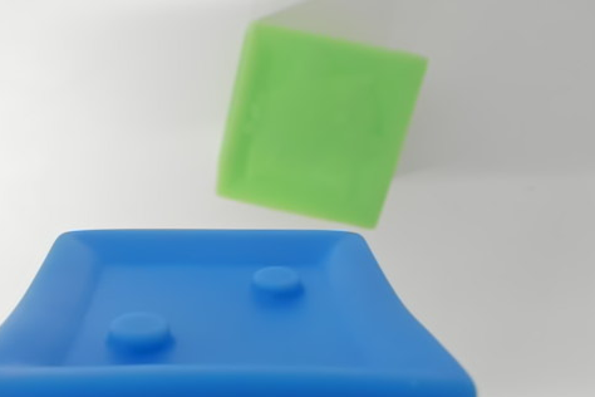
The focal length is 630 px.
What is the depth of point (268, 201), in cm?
20.2
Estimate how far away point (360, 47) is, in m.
0.190
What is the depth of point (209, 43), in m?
0.239
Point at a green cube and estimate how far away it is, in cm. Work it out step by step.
Position in the image: (323, 104)
Edge pixels: (301, 212), (338, 39)
Size in the image = √((338 − 301)² + (212 − 39)²) = 177 px
True size ≈ 5.3 cm
Distance = focal length × true size / size in the image = 630 × 5.3 / 177 = 18.9 cm
